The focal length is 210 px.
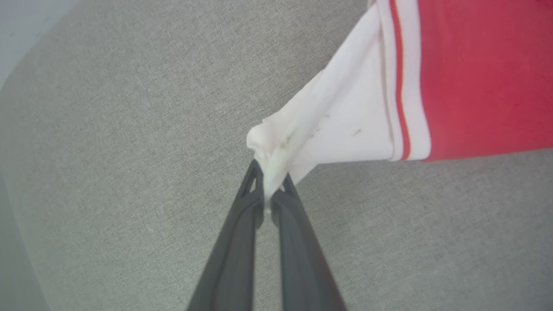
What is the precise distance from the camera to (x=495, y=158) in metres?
0.148

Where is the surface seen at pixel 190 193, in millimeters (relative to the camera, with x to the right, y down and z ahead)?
(-74, 39, 182)

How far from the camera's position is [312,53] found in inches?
6.66

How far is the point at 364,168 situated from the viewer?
160 mm

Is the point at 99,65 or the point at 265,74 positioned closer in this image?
the point at 265,74

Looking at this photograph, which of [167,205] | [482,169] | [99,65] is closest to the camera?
[482,169]

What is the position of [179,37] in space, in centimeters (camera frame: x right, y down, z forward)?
(-8.9, -10.4, 19.4)

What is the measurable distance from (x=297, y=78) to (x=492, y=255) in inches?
8.13

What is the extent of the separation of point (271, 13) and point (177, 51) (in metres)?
0.091

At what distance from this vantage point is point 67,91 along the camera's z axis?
0.722 ft

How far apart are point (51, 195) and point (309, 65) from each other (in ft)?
0.982

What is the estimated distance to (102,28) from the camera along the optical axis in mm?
217

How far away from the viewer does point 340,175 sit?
6.39 inches

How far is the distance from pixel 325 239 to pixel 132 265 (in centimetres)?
18.0

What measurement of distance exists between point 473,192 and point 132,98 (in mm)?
299

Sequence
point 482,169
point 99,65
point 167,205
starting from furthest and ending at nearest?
point 99,65
point 167,205
point 482,169

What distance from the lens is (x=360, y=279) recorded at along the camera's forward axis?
6.43 inches

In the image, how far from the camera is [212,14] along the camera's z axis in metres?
0.189

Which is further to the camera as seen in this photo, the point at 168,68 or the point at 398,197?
the point at 168,68

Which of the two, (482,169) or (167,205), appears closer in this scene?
(482,169)

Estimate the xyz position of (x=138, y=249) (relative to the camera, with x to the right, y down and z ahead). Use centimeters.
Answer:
(-12.7, 9.3, 19.2)

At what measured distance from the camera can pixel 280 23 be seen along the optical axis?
0.176 meters

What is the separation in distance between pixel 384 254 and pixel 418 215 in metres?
0.039
